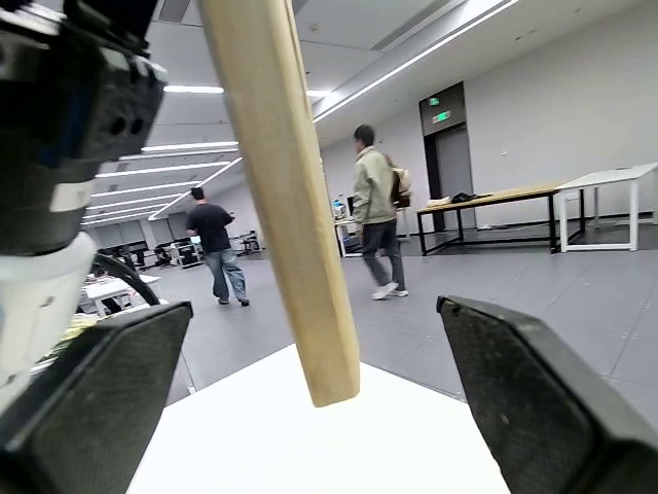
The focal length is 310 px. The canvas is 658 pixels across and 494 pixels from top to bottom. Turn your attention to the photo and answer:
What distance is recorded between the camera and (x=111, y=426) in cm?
6.5

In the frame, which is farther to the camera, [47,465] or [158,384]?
[158,384]

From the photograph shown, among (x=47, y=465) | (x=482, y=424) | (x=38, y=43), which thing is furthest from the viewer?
(x=38, y=43)

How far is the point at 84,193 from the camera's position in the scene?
169 millimetres

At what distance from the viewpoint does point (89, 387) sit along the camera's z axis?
0.200ft

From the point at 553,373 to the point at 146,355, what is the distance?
0.086 m

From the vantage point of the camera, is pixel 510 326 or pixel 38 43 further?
pixel 38 43

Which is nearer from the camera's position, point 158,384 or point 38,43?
point 158,384

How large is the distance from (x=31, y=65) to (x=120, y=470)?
165 millimetres

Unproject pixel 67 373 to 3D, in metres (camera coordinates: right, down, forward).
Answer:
(-0.049, 0.020, 0.059)

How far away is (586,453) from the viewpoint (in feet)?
0.154

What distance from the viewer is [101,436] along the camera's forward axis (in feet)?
0.205

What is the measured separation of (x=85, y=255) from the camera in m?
0.201

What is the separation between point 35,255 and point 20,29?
11.4cm

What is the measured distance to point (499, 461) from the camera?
0.070m

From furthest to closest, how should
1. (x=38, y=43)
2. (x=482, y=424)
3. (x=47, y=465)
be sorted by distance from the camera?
(x=38, y=43) → (x=482, y=424) → (x=47, y=465)

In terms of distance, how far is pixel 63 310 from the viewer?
0.205m

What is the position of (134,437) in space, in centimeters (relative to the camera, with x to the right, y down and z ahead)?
(-4.3, 3.8, 7.0)

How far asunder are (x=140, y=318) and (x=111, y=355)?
1.2 cm

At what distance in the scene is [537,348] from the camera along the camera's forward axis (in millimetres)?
61

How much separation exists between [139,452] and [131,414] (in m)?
0.010

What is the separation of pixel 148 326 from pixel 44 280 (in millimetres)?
164

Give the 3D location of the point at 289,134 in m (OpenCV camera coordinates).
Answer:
(-0.007, -0.027, 0.063)
